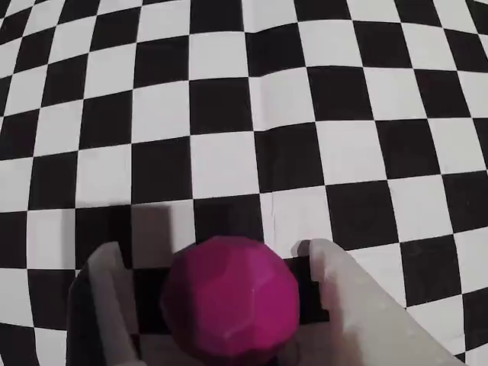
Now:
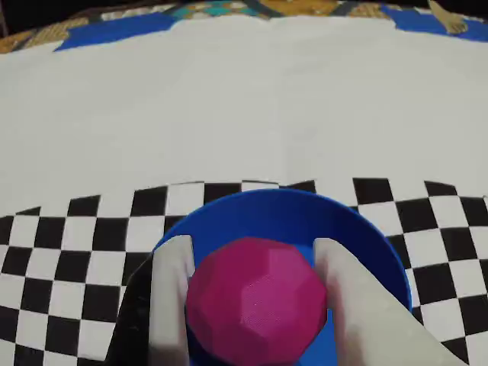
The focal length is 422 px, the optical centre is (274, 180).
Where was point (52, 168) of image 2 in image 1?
out of view
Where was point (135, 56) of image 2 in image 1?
out of view
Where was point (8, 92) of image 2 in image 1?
out of view
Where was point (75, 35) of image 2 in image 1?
out of view
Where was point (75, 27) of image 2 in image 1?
out of view
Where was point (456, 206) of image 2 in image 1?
out of view
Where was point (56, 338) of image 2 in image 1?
out of view
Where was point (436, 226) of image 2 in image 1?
out of view
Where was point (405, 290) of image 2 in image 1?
out of view
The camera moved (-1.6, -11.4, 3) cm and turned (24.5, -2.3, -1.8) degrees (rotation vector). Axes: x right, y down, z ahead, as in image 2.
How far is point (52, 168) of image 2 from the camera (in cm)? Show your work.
Same point in image 1: out of view, so can't triangulate
Depth by eye ~ 23.4 cm
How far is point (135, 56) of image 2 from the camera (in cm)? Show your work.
Same point in image 1: out of view, so can't triangulate
Depth by eye ~ 31.4 cm
